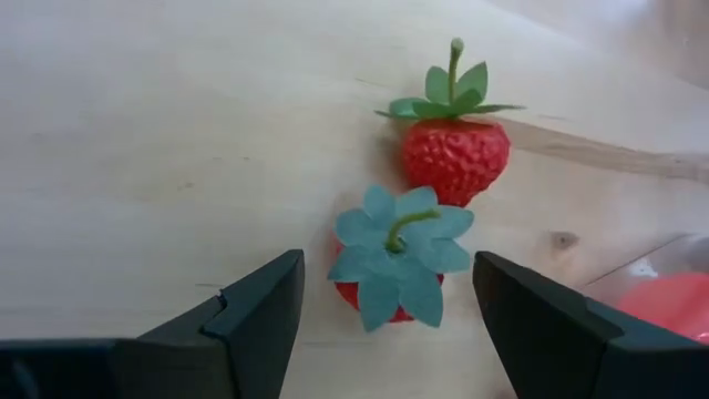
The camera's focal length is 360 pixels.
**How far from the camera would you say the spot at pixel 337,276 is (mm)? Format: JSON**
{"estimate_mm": 102}

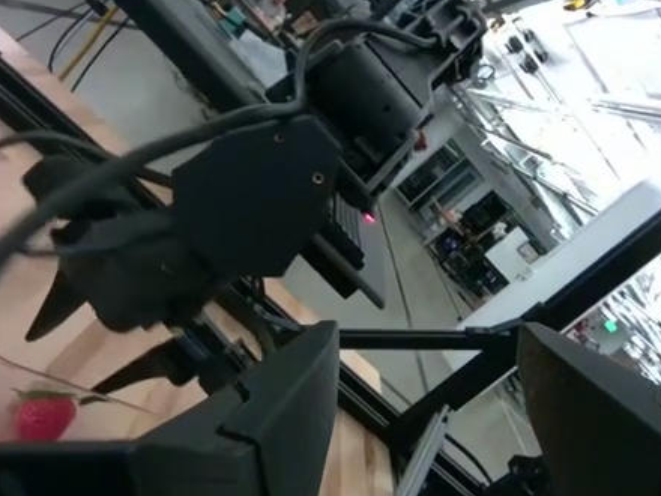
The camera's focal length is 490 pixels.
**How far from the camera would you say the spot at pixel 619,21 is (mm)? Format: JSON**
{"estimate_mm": 3675}

